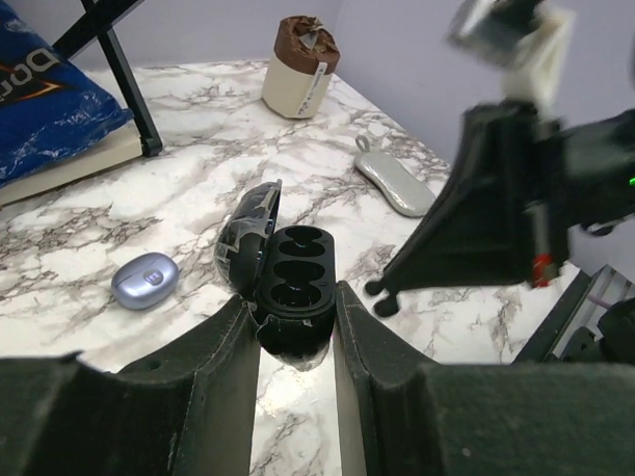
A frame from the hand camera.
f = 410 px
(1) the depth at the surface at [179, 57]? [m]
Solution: 0.724m
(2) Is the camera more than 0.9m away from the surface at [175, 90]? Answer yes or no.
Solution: no
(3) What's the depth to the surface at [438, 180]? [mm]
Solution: 738mm
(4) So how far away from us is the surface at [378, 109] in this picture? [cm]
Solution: 85.9cm
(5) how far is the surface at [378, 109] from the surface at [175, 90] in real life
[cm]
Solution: 41.5cm
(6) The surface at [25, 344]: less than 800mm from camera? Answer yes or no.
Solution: yes
